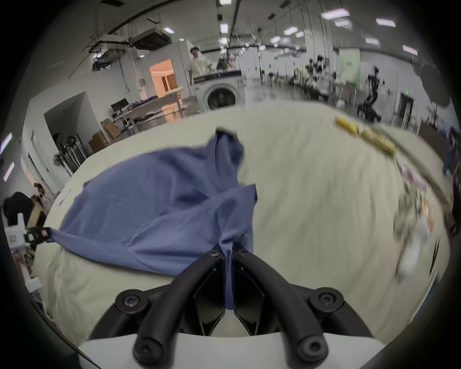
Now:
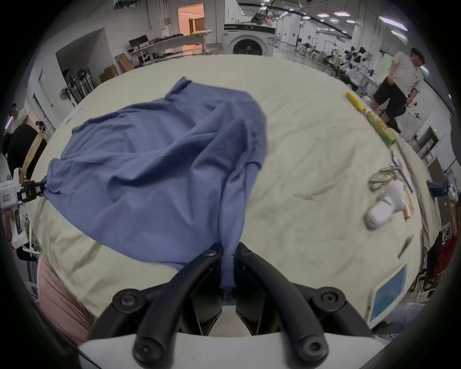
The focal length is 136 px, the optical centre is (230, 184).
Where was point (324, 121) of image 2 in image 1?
[336, 181]
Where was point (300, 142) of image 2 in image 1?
[320, 238]
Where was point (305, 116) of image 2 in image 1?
[315, 187]
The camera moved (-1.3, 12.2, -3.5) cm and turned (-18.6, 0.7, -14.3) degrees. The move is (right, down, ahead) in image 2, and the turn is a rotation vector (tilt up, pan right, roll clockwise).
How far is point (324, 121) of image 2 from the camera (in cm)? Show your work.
In image 1: (336, 181)
Lens distortion: too large to triangulate
Estimated depth ≈ 24.4 cm
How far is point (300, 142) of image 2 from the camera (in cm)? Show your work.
In image 1: (320, 238)
Lens distortion: too large to triangulate
Estimated depth ≈ 20.8 cm
